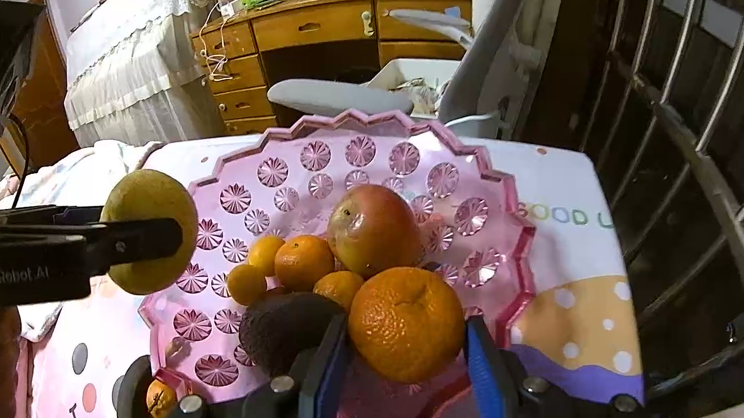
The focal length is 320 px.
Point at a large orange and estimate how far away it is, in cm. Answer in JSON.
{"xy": [406, 319], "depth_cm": 10.4}
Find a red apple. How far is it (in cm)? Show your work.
Position in the image: (375, 229)
Opposite edges: (327, 242), (414, 217)
Apparent size = √((414 - 327)² + (242 - 217)²) = 91 px
Real size ≈ 6.2 cm
Distance from the camera = focal length × real size / apparent size = 320 × 6.2 / 91 = 21.8 cm
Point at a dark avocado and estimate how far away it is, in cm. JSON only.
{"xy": [287, 330], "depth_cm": 14.7}
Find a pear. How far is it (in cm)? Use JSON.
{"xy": [147, 195], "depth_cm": 11.5}
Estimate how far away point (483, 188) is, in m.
0.217
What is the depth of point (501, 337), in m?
0.145
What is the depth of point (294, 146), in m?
0.271
